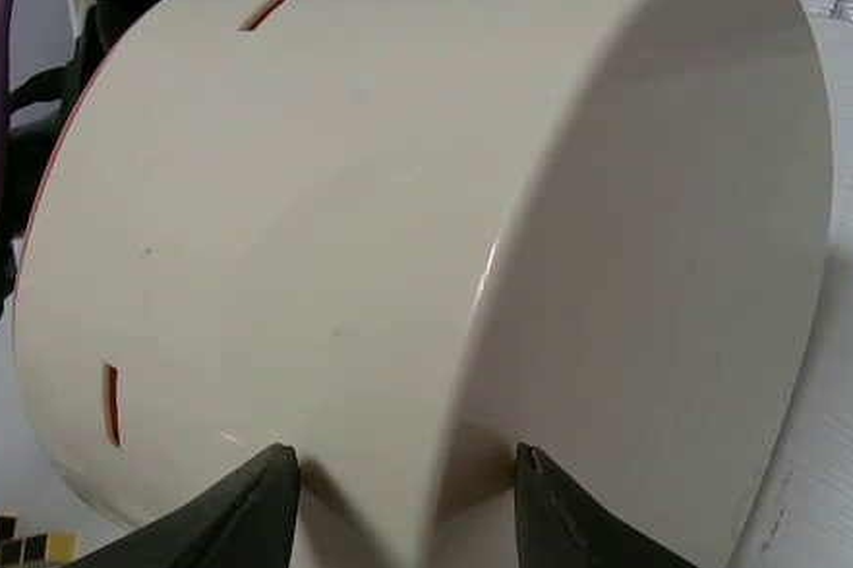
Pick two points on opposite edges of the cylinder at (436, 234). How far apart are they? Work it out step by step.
Physical span ≈ 26.4 cm
Opposite edges: (138, 21), (764, 469)
Span in the image = √((764 − 138)² + (469 − 21)²) = 770 px
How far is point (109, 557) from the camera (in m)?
0.089
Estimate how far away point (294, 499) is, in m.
0.144
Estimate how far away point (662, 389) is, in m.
0.190
